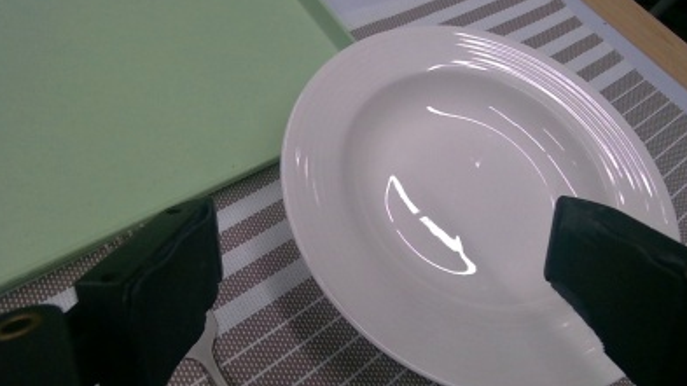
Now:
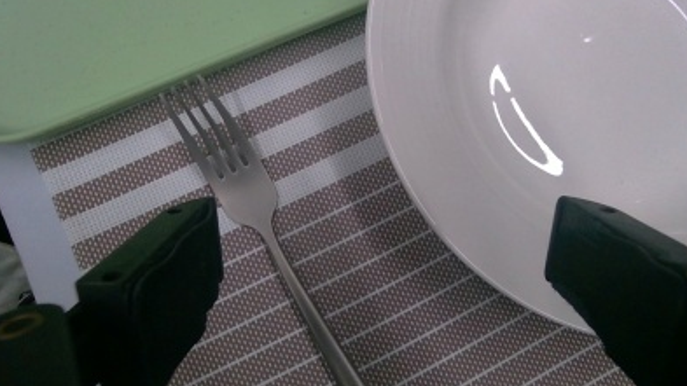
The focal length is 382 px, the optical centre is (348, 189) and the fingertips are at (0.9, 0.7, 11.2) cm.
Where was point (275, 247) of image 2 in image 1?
[217, 375]
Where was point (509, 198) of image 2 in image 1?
[418, 292]
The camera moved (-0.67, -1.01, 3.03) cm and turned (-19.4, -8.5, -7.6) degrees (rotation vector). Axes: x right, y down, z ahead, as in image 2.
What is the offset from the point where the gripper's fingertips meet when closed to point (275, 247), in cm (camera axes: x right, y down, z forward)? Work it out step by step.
In image 1: (217, 375)
Lens distortion: small
Without the rotation = (217, 375) rotated by (19.4, 8.5, 7.6) degrees = (274, 216)
Parallax in y = 216 − 247 = -31 px
Pixels from centre = 216 − 189 = 27 px
Depth = (focal length × move down − pixels from centre × move ahead) ÷ parallax = (382 × (-1.01) − 27 × 3.03) ÷ (-31) = (-385.82 − 81.81) ÷ (-31) = -467.63 ÷ (-31) = 15.1 cm
Right of the camera = (x − centre x) × depth ÷ focal length = (275 − 348) × 15.1 ÷ 382 = -2.9 cm
Down from the camera = (y − centre y) × depth ÷ focal length = (247 − 189) × 15.1 ÷ 382 = 2.3 cm
Offset = (right, down, depth) − fingertips = (-2.9, 2.3, 15.1) − (0.9, 0.7, 11.2) = (-3.8, 1.6, 3.9) cm
Between the fingers? no
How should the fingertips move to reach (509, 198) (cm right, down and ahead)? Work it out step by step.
In image 1: (418, 292)
Lens distortion: small
Without the rotation = (418, 292) rotated by (19.4, 8.5, 7.6) degrees = (469, 174)
Parallax in x = 469 − 509 = -40 px
Pixels from centre = 469 − 348 = 121 px
Depth = (focal length × move right − pixels from centre × move ahead) ÷ parallax = (382 × (-0.67) − 121 × 3.03) ÷ (-40) = (-255.94 − 366.63) ÷ (-40) = -622.57 ÷ (-40) = 15.6 cm
Right of the camera = (x − centre x) × depth ÷ focal length = (509 − 348) × 15.6 ÷ 382 = 6.6 cm
Down from the camera = (y − centre y) × depth ÷ focal length = (198 − 189) × 15.6 ÷ 382 = 0.4 cm
Offset = (right, down, depth) − fingertips = (6.6, 0.4, 15.6) − (0.9, 0.7, 11.2) = (5.7, -0.3, 4.4) cm
Between the fingers? no
